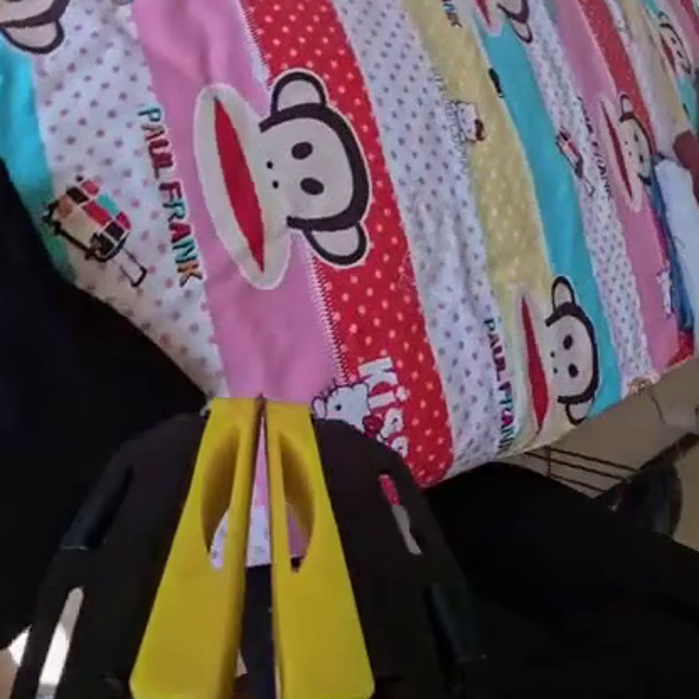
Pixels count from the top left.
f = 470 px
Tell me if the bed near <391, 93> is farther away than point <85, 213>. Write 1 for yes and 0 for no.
1
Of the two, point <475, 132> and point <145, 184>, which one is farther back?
Point <475, 132> is further away.
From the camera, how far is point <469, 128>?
About 0.548 m.
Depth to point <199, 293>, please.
0.405 m or so.
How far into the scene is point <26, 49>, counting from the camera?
Around 0.320 m.
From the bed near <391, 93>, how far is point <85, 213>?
About 0.345 m, straight-line.
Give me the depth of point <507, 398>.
That's 0.551 m.
